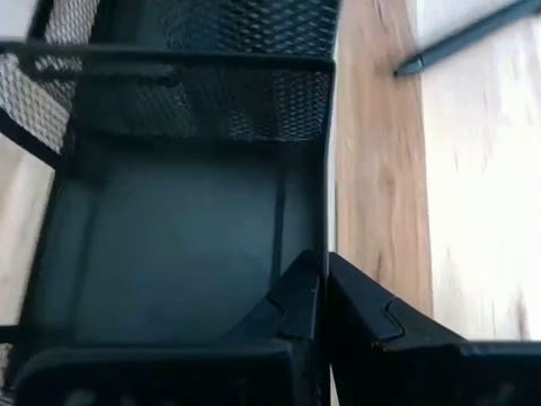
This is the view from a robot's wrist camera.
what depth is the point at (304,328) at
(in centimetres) approx. 6.2 cm
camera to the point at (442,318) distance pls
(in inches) approx. 5.9 in
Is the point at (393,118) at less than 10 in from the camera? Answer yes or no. yes
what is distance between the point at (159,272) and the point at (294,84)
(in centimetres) approx. 8.8 cm
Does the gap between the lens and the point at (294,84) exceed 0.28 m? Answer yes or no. no
